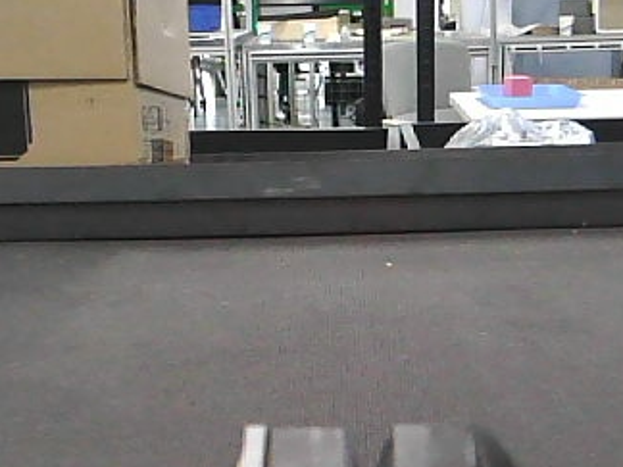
How far back from the lens is pixel <89, 408>?
58.9 cm.
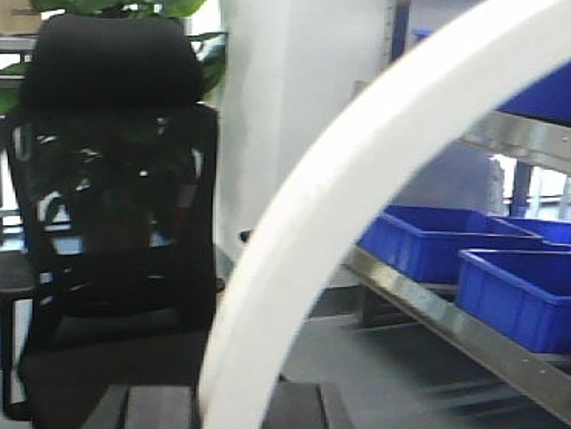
How far back from the lens is pixel <432, 148>?
8.2 cm.
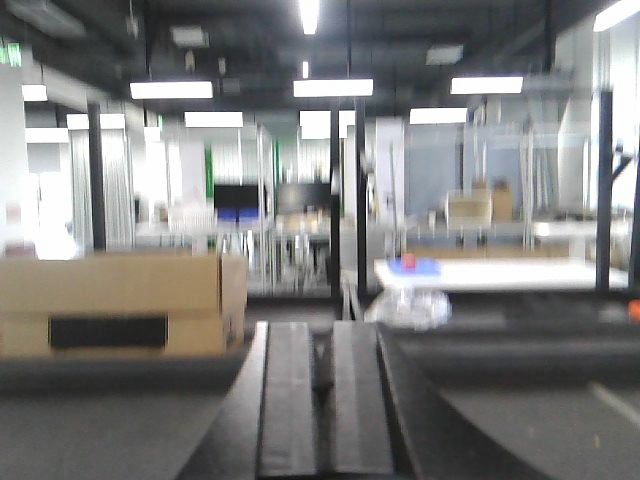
How far back from the lens is pixel <51, 373>?
101.2 cm.
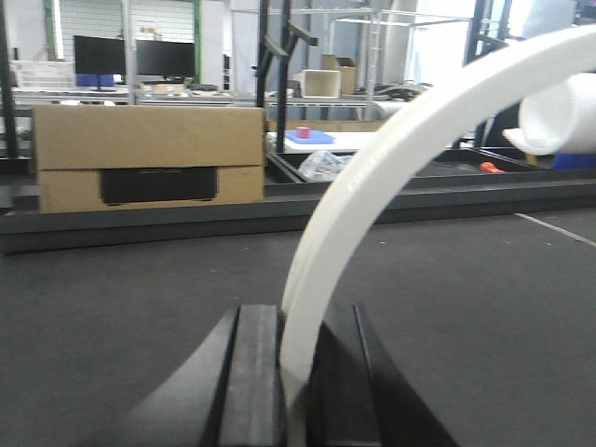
How far back from the lens is pixel <367, 235>?
108.0 cm.
